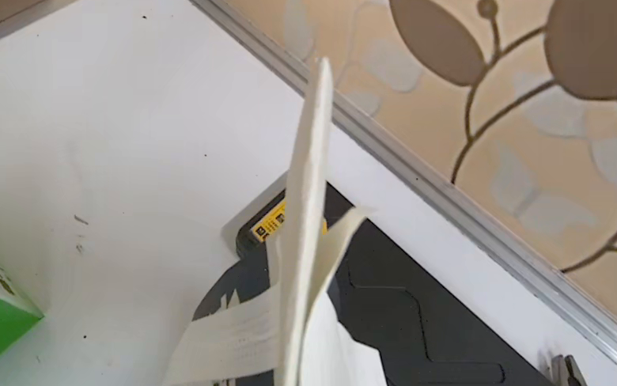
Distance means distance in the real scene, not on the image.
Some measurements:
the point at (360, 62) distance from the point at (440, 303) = 0.25 m.
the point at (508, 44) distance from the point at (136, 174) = 0.31 m.
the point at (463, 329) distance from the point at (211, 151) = 0.24 m.
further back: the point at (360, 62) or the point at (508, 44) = The point at (360, 62).
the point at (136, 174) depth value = 0.43 m.
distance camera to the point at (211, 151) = 0.45 m.
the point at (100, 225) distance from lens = 0.40 m.
